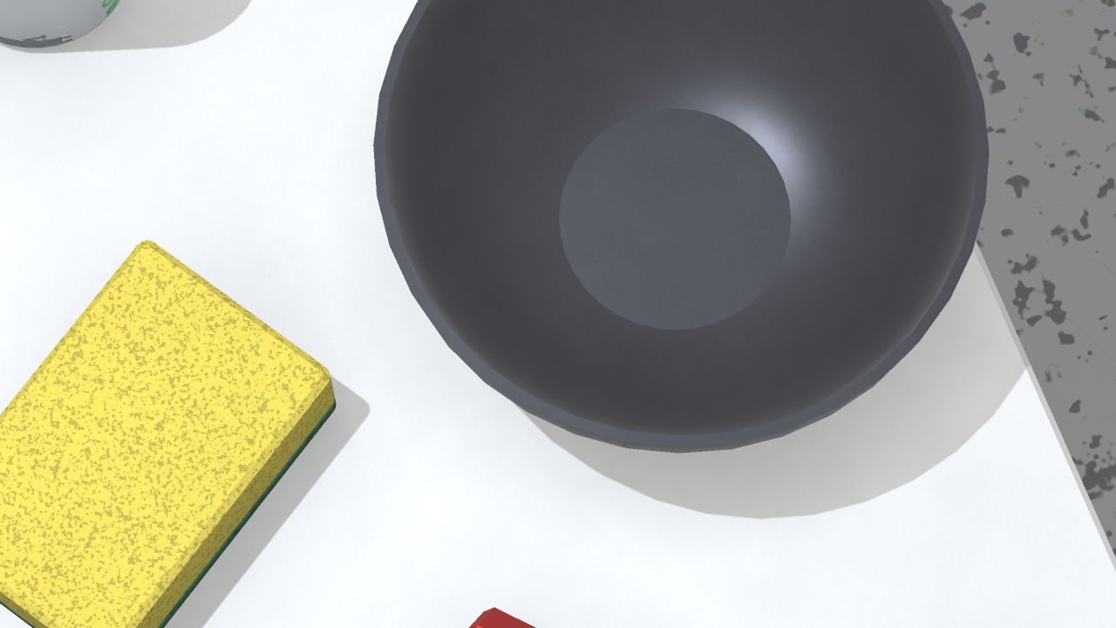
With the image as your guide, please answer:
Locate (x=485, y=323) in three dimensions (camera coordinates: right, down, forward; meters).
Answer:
(-0.019, 0.002, 1.091)

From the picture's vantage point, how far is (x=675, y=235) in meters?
1.120

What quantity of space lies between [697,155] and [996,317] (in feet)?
0.306

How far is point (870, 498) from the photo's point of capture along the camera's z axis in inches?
43.46

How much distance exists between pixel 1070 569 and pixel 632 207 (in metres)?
0.155

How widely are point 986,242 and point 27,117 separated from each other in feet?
2.714

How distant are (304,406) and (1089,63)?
35.42 inches

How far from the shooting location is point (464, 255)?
3.611 ft

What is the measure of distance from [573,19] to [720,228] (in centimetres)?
7.0

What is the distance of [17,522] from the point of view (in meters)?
1.069

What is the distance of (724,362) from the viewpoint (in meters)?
1.107

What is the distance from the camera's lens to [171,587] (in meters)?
1.071

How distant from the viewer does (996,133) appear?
74.82 inches

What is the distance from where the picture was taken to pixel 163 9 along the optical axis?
114.3cm

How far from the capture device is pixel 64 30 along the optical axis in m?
1.126

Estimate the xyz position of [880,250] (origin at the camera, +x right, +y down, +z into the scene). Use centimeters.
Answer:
(8.7, -1.7, 110.4)

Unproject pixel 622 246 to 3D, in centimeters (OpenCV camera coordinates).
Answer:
(1.8, -1.8, 111.9)

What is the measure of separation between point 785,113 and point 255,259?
0.151 meters

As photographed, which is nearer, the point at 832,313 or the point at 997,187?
the point at 832,313
